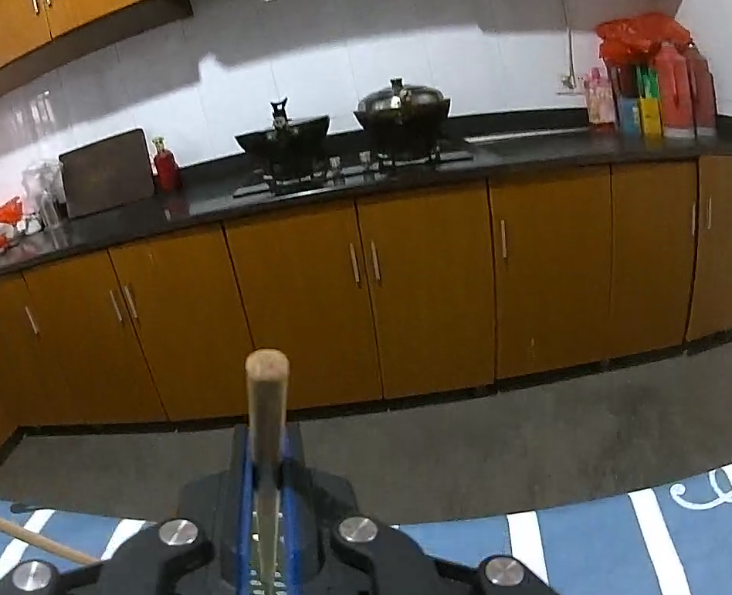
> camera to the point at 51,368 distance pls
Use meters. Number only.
1.45
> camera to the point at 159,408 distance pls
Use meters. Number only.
1.54
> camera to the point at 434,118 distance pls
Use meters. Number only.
1.42
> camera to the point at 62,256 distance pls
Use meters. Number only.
1.30
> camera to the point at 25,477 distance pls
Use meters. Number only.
1.36
